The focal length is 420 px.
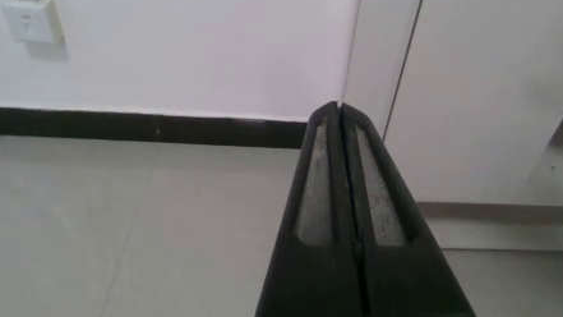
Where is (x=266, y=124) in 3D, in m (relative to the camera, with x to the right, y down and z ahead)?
(-0.037, -0.078, 0.935)

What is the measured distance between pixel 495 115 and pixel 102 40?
72.4 cm

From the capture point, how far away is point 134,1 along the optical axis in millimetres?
760

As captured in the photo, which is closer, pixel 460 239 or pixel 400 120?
pixel 400 120

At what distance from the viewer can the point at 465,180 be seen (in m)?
0.693

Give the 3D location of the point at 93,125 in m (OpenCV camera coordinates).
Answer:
(-0.415, -0.073, 0.922)

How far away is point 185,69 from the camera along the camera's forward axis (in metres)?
0.853

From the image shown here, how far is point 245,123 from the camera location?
0.930m

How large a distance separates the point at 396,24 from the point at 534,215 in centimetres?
60.5

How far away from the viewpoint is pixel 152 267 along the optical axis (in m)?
0.762

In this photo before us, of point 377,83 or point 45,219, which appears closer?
point 377,83

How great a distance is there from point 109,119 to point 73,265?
318 millimetres

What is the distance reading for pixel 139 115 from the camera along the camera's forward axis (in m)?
0.909

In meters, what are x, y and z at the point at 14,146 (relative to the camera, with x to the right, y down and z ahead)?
(-0.587, -0.028, 0.923)

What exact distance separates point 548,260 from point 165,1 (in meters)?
0.935

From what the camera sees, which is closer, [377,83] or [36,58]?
[377,83]

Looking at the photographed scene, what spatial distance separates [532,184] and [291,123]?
1.684 feet

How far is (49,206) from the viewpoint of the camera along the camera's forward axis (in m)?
0.831

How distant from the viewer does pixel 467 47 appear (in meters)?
0.517

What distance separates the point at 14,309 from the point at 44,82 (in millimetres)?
440

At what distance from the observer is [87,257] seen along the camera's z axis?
2.516 ft
